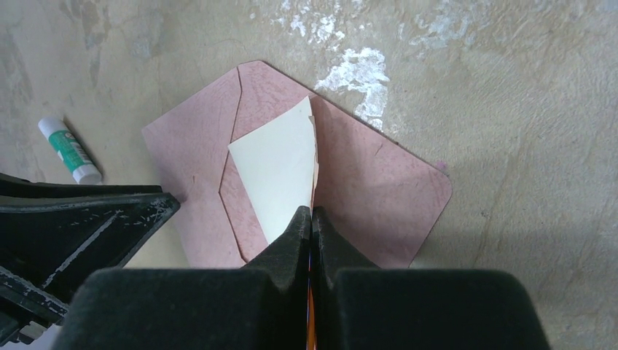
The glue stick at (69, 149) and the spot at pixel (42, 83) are nine centimetres apart.
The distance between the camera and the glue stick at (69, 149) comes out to twenty-nine centimetres.
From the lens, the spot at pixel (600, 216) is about ten centimetres away.
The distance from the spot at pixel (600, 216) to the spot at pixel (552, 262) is two centimetres.
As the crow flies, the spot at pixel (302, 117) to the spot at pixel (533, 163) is nine centimetres.
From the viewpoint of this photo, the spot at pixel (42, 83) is thirty-two centimetres away.
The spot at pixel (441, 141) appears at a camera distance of twelve centimetres.
